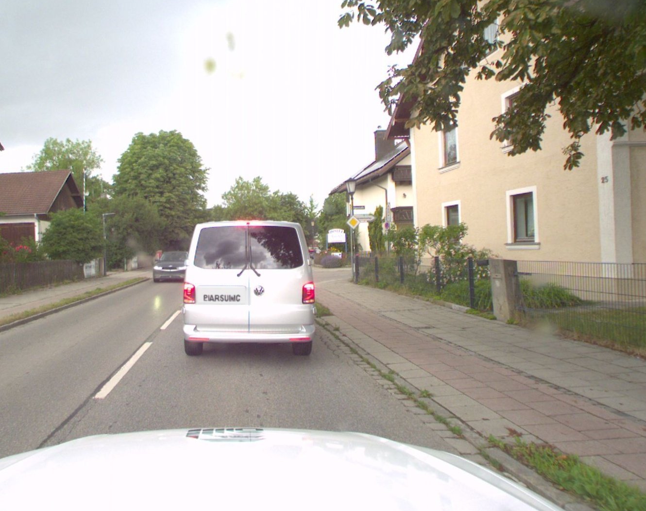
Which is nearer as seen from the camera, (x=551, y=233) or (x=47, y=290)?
(x=551, y=233)

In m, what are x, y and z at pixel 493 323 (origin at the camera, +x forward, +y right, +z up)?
(9.46, 2.91, -1.20)

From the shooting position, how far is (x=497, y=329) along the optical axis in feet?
28.5

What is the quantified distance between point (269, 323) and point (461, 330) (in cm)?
400

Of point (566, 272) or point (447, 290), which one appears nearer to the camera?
point (447, 290)

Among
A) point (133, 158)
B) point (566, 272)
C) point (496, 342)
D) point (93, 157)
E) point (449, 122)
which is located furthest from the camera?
point (133, 158)

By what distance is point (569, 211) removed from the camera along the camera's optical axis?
13.0 m

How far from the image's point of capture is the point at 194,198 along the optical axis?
49700 mm

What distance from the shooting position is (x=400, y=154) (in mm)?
37825

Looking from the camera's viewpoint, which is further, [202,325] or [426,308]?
[426,308]

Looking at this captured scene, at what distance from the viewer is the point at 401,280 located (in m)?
15.0

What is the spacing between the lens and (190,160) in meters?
49.0

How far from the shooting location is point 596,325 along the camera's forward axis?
27.8ft

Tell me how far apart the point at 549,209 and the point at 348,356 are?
8.83 metres

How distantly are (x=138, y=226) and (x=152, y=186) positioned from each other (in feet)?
35.6

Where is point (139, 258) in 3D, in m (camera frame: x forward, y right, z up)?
(36.97, -15.40, -0.29)

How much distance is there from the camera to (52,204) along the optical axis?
3454 cm

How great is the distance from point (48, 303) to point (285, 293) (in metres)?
9.22

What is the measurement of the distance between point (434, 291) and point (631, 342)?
19.2 ft

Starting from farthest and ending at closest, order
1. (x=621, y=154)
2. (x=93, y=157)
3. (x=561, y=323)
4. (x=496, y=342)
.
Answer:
(x=93, y=157)
(x=621, y=154)
(x=561, y=323)
(x=496, y=342)

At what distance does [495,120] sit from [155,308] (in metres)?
9.04

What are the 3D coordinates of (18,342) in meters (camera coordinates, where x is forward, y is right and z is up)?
(7.16, -5.21, -1.49)

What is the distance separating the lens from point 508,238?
15306 mm
